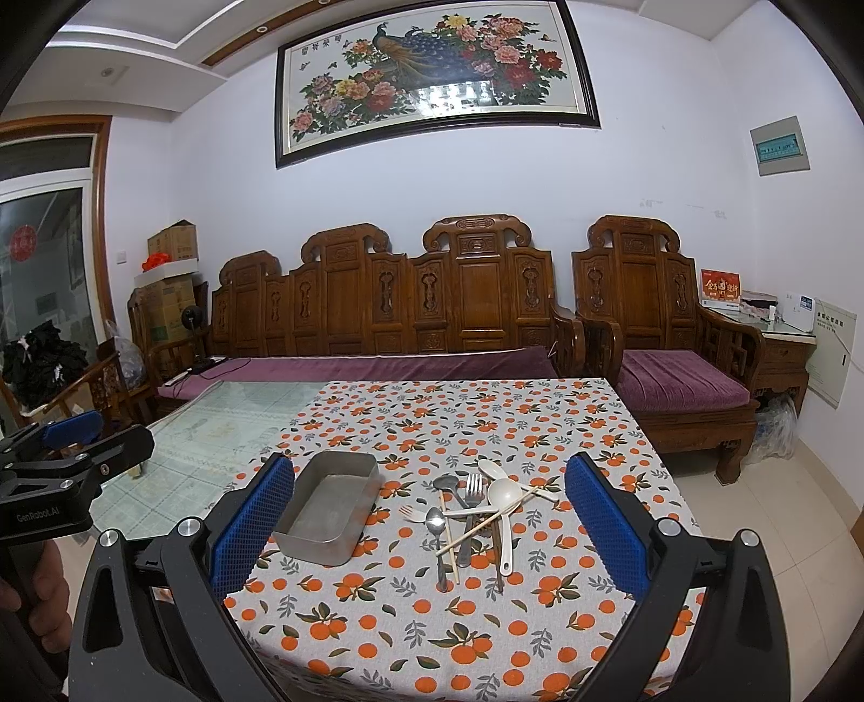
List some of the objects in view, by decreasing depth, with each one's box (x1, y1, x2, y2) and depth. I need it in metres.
- cardboard box: [147, 220, 198, 261]; 1.726 m
- black fan: [181, 305, 217, 375]; 1.661 m
- cardboard box: [142, 274, 195, 345]; 1.609 m
- wooden sofa: [206, 214, 584, 377]; 1.546 m
- wooden armchair: [572, 215, 765, 484]; 1.027 m
- metal spoon: [478, 459, 560, 502]; 0.545 m
- metal spoon: [432, 474, 468, 509]; 0.544 m
- metal fork: [456, 473, 484, 568]; 0.508 m
- metal spoon: [487, 478, 522, 577]; 0.488 m
- gray rectangular container: [274, 451, 383, 566]; 0.465 m
- metal spoon: [425, 507, 447, 592]; 0.454 m

